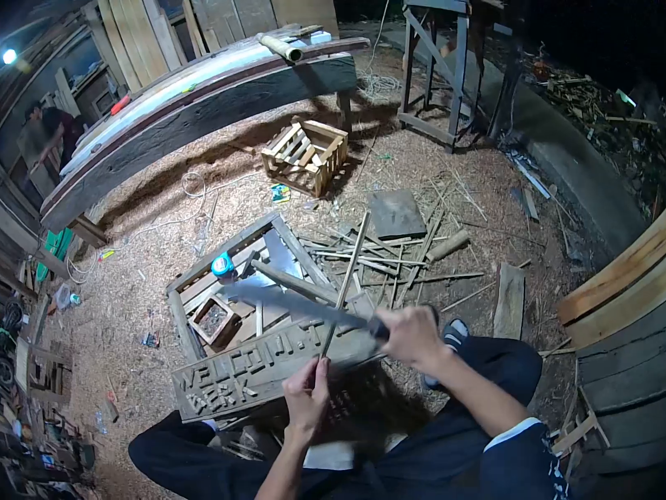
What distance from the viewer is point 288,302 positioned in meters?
0.564

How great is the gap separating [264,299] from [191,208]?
3.154ft

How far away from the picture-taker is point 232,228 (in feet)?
3.741

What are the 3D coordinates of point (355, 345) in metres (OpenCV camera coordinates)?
(0.042, 0.172, 0.441)

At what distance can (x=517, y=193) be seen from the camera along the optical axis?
112.5 centimetres

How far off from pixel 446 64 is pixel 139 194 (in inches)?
75.19

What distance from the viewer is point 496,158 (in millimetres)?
1236

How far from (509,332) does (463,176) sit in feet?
2.640

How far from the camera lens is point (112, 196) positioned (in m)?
1.253

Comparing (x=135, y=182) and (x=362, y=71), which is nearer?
(x=135, y=182)

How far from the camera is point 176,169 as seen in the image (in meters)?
1.262

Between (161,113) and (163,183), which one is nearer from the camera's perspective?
(161,113)

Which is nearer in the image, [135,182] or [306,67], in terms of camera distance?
[306,67]

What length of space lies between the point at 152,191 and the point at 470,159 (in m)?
1.902

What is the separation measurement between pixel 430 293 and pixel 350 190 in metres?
0.594

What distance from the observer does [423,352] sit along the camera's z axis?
0.334 metres

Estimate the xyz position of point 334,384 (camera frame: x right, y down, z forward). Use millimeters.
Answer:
(7, 441, 765)

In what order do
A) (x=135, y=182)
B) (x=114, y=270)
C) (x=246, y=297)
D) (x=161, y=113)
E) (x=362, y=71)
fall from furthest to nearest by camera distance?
(x=362, y=71) > (x=135, y=182) > (x=114, y=270) > (x=161, y=113) > (x=246, y=297)

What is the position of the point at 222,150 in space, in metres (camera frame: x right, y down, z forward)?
(-0.645, -0.585, 1.327)

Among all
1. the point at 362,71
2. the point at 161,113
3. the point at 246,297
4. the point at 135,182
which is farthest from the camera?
the point at 362,71

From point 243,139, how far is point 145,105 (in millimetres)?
636

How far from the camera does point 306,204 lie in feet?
3.871

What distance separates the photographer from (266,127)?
1338mm
